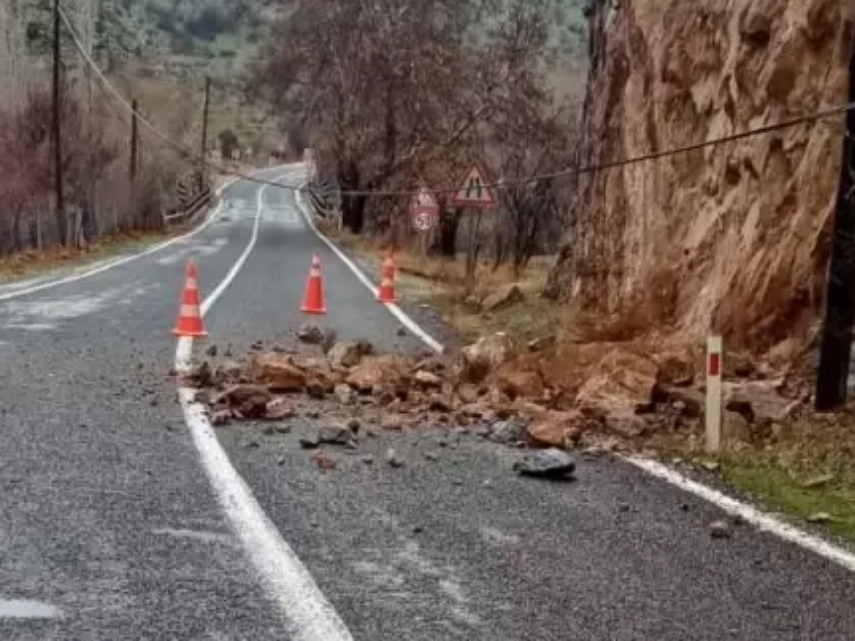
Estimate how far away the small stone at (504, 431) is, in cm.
925.0
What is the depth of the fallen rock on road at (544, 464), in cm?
807.0
